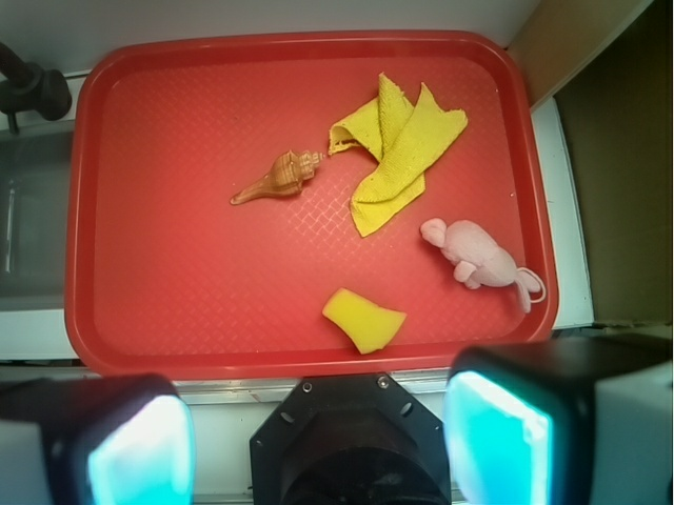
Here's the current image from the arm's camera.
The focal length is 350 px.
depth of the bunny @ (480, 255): 0.26 meters
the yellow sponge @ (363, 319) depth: 0.26 meters
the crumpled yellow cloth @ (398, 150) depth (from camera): 0.29 meters
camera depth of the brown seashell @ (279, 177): 0.28 meters
